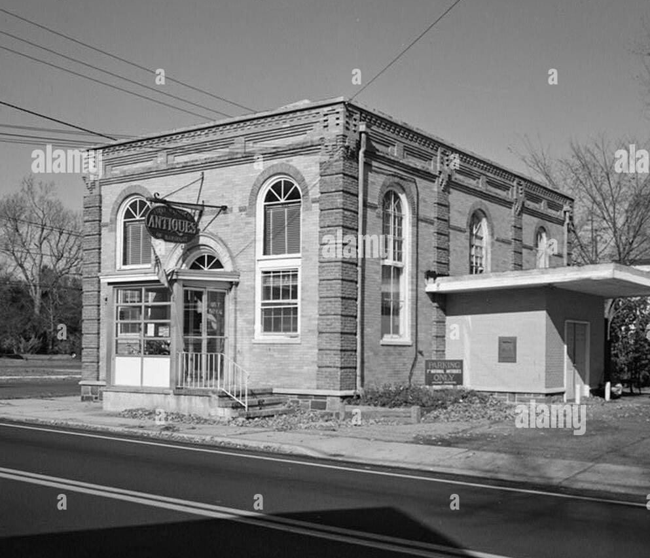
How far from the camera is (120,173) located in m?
24.1

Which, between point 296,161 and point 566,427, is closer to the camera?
point 566,427

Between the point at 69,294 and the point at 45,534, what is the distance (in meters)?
62.2

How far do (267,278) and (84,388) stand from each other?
7.23 meters

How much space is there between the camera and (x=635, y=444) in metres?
14.3

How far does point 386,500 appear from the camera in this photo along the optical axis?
9.55 meters

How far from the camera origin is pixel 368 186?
20.6 m

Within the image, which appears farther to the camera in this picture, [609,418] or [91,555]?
[609,418]

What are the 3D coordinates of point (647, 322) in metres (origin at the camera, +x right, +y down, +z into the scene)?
(11.31, 1.51, 28.63)

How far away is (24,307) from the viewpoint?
64.6 metres

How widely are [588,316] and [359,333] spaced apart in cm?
778

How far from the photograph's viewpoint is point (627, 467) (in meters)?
12.1

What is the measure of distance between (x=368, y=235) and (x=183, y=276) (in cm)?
468

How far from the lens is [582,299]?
23.4m

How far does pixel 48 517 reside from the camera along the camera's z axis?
818cm

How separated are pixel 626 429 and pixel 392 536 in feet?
34.1

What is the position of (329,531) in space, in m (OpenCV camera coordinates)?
(0.04, 2.35, 7.72)

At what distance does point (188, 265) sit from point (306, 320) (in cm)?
434

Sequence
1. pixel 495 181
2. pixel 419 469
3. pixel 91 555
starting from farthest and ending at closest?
pixel 495 181, pixel 419 469, pixel 91 555

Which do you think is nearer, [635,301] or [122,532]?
[122,532]

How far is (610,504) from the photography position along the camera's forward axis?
382 inches

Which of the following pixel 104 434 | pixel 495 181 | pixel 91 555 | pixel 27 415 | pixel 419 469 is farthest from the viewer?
pixel 495 181

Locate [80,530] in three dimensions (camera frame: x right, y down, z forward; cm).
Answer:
(-222, 228, 760)
